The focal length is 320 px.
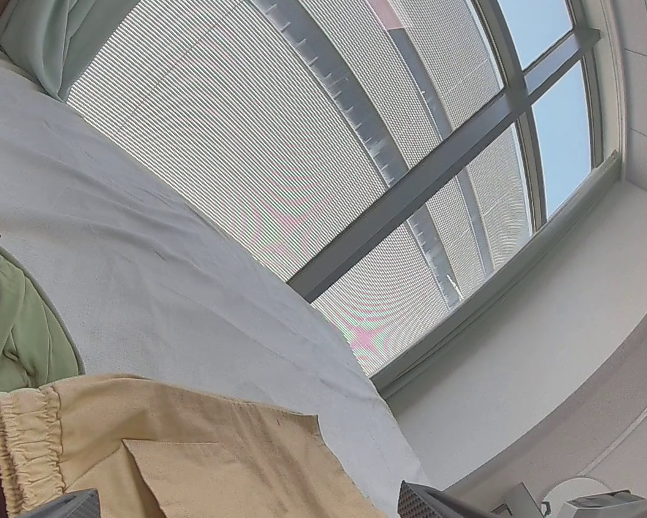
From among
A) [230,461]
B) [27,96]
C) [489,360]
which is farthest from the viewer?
[489,360]

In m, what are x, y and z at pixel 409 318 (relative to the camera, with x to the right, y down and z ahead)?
(0.559, 0.362, 2.040)

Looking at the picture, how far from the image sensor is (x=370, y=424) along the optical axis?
2.811ft

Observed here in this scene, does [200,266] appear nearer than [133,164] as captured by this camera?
Yes

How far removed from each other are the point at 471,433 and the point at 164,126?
2289 mm

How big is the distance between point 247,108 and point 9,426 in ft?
4.009

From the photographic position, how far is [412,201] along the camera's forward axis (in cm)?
157.5

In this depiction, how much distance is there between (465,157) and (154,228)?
59.95 inches

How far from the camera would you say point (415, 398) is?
2081mm

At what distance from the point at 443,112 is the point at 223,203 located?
117.6cm

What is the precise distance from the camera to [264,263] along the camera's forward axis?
1.522 m

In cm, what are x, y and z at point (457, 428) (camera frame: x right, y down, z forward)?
(92.3, 102.8, 184.9)

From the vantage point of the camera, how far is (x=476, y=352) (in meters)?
2.072

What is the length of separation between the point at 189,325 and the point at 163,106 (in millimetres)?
900

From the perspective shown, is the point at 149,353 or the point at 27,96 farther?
the point at 27,96

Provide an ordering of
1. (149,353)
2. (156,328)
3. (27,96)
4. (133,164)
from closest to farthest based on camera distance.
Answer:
(149,353) → (156,328) → (27,96) → (133,164)

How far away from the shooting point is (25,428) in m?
0.088

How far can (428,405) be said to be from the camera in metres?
2.017

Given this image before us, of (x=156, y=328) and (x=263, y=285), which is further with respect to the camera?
(x=263, y=285)

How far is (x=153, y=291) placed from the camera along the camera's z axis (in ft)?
1.274

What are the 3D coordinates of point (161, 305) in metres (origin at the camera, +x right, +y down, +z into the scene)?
(-0.213, 0.056, 0.381)

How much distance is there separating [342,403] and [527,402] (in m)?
1.666

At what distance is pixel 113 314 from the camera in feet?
0.928
